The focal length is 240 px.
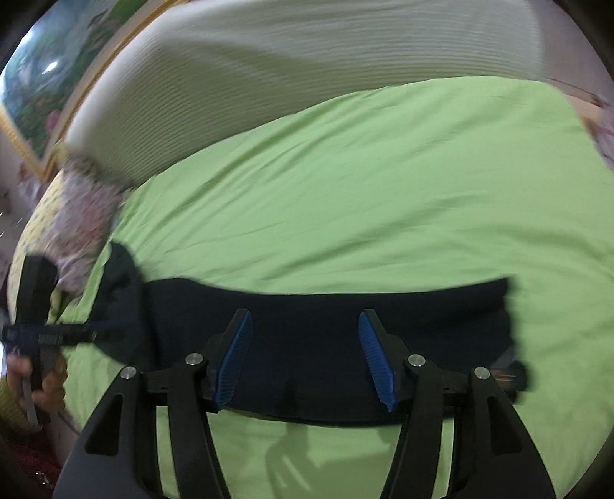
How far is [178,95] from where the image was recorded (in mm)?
347

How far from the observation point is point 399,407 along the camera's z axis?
62 mm

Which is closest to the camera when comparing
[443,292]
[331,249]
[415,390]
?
[415,390]

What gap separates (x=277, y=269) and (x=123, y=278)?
29.3 centimetres

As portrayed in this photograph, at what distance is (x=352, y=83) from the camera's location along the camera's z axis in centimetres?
32.6

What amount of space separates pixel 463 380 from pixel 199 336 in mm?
233

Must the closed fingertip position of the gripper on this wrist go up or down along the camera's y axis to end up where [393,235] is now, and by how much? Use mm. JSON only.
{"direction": "up", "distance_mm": 53}

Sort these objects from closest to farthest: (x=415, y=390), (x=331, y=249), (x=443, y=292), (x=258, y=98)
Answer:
(x=415, y=390), (x=443, y=292), (x=331, y=249), (x=258, y=98)

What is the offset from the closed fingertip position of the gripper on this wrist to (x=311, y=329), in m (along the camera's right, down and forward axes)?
(0.004, 0.026, 0.063)

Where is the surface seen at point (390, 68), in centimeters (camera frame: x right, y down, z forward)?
(14.6, -31.7, 29.1)

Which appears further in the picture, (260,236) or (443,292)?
(260,236)

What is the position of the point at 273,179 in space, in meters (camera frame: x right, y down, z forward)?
(-0.042, -0.100, 0.302)

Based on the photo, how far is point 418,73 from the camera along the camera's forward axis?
28.7 centimetres

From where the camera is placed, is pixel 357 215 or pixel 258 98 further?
pixel 258 98

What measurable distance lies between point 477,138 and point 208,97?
0.46 meters

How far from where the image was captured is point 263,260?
9.57 inches

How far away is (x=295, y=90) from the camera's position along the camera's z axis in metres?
0.35

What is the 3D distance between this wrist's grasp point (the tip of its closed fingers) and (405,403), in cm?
7.6

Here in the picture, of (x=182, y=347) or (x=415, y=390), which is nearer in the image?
(x=415, y=390)

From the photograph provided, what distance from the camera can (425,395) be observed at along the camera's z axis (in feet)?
0.19

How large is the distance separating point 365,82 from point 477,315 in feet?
1.28

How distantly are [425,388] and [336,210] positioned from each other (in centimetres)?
19.8

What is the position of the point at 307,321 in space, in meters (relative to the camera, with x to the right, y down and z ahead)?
(0.002, 0.057, 0.196)

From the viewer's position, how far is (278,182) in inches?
11.63

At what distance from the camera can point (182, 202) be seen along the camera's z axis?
0.36 m

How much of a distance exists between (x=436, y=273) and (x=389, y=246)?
0.155 ft

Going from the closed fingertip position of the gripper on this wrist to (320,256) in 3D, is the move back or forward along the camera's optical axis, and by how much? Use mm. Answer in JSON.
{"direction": "forward", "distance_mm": 89}
